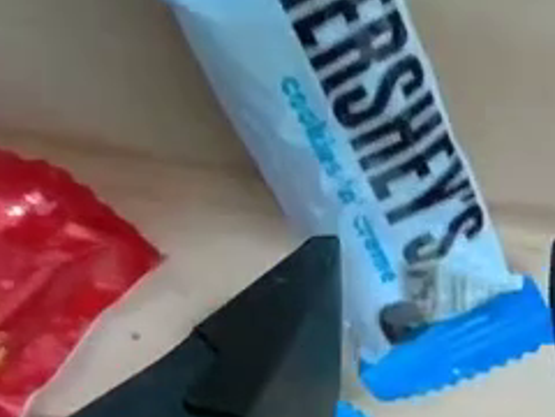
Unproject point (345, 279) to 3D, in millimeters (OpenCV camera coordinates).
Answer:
(11, 11, 115)

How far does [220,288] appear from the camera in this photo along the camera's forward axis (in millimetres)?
130

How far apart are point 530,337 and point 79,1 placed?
0.089 m

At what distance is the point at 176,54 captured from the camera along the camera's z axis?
0.357 feet

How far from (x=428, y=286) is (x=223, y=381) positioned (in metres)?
0.058

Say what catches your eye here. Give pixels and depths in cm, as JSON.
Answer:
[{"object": "blue-and-white candy bar", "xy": [327, 112], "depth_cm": 10.0}]

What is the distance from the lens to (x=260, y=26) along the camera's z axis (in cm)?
9.4

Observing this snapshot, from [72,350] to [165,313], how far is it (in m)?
0.015

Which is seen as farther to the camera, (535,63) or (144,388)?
(535,63)

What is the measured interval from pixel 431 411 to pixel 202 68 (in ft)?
0.274

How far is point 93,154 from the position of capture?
0.382 ft

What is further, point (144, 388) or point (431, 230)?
point (431, 230)

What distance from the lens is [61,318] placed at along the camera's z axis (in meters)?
0.124

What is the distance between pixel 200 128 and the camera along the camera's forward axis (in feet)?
0.377

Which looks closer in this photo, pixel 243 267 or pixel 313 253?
pixel 313 253

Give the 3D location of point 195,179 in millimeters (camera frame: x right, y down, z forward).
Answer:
(-12, -5, 119)

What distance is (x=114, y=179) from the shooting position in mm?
119

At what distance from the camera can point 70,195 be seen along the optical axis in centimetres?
11.3
